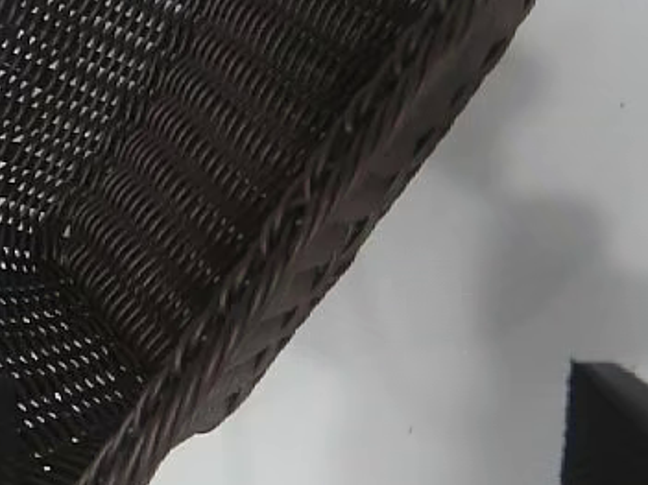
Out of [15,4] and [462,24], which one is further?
[15,4]

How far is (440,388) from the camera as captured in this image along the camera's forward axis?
0.293 metres

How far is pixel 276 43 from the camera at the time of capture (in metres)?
0.343

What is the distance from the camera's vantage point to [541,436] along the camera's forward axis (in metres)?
0.277

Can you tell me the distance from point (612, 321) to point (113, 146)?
0.198 metres

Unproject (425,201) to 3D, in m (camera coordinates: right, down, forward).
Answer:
(0.032, -0.013, 0.306)

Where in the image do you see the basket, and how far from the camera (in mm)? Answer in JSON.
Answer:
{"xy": [231, 126], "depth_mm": 344}

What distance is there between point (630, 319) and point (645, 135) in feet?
0.175

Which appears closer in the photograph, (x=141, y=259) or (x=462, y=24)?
(x=462, y=24)

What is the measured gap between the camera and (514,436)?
280 mm

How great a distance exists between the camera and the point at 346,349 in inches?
12.17

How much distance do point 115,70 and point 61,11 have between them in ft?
0.109

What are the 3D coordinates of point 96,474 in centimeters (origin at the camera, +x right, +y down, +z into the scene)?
(-6.0, 6.1, 25.1)

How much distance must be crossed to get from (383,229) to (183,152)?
0.088 m

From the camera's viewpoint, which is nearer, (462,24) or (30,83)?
(462,24)

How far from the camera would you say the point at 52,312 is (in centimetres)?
35.0

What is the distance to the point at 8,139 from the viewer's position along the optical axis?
0.350 meters

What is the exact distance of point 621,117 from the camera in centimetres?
28.4
